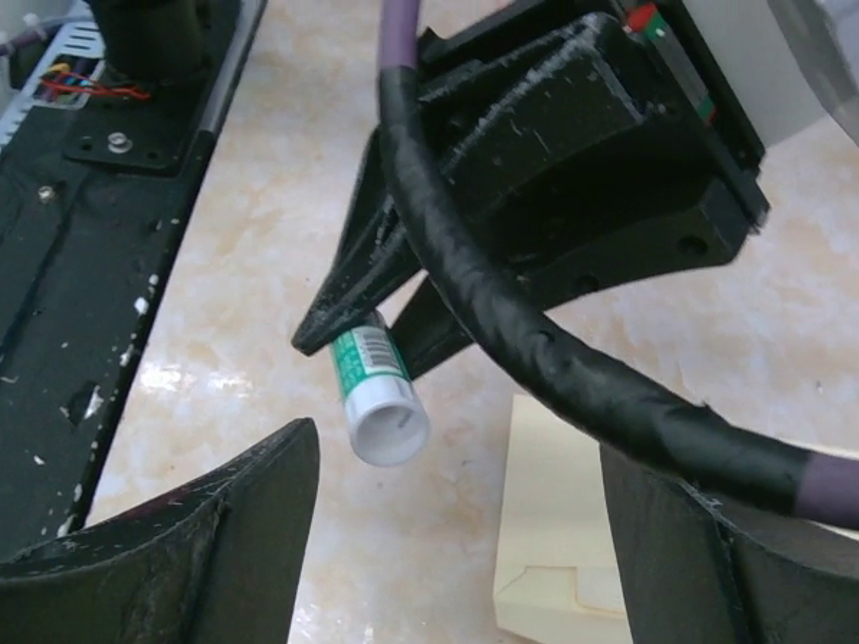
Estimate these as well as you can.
the small white cap at (384, 413) - width: 2 cm
the small white cap at (384, 413) depth value: 15 cm
